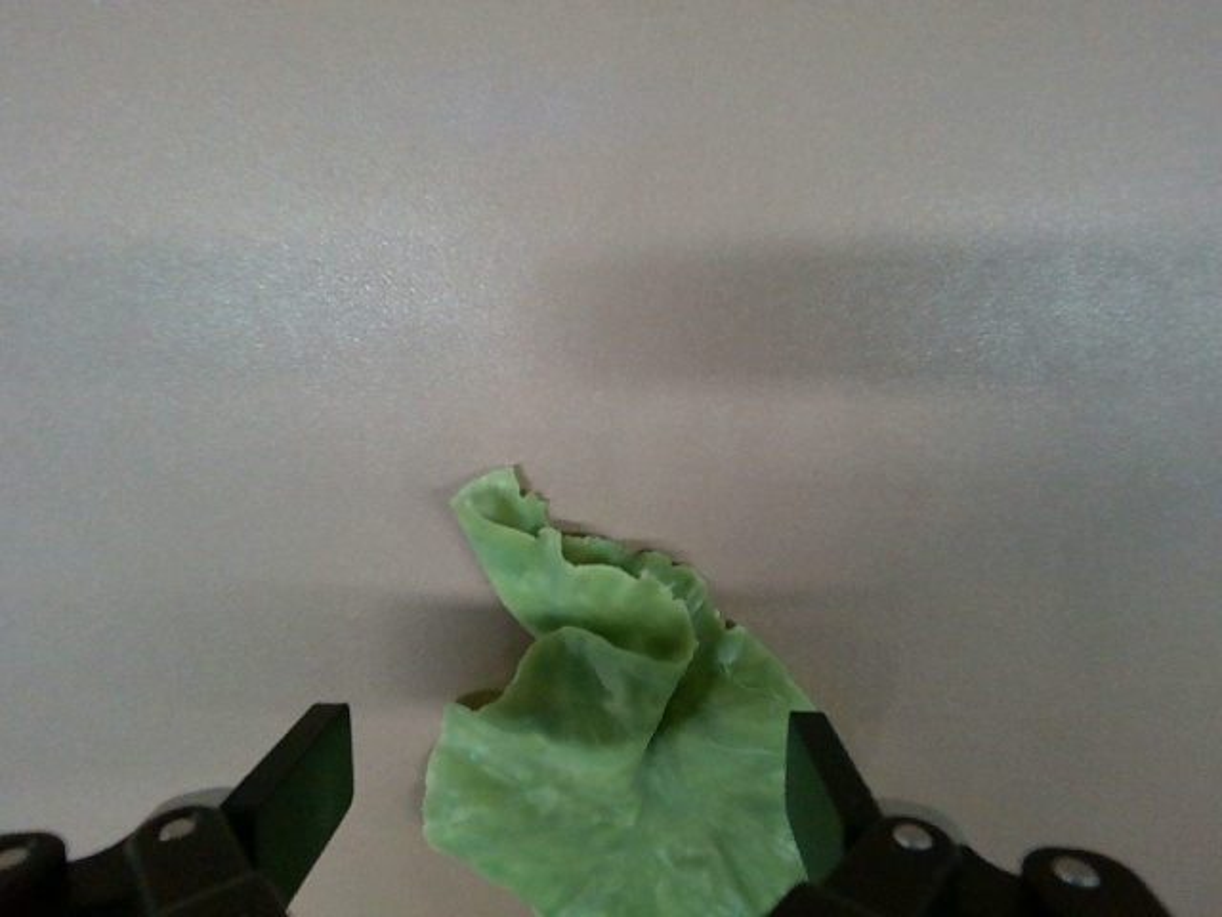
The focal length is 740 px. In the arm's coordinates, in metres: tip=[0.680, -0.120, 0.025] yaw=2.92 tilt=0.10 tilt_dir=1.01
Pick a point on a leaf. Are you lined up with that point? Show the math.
Leaf: at (617, 788)
Going straight down, the gripper lands at: (575, 716)
Error right in the image: about 0.009 m
Error up in the image: about -0.024 m
Image right, in the arm's axes = (cos(yaw), sin(yaw)) = (cos(2.92), sin(2.92)) = (-0.976, 0.220)
Image up, in the arm's axes = (-sin(yaw), cos(yaw)) = (-0.220, -0.976)
Move = error right * image right + error up * image up = 0.009 * (-0.976, 0.220) + (-0.024) * (-0.220, -0.976) = (-0.004, 0.025) m
Target = tip + move = (0.680, -0.120) + (-0.004, 0.025) = (0.676, -0.095) m
Distance to move = sqrt((-0.004)^2 + 0.025^2) = 0.025 m
Lined up (within 0.02 m)? 0.025 >= 0.02, so no
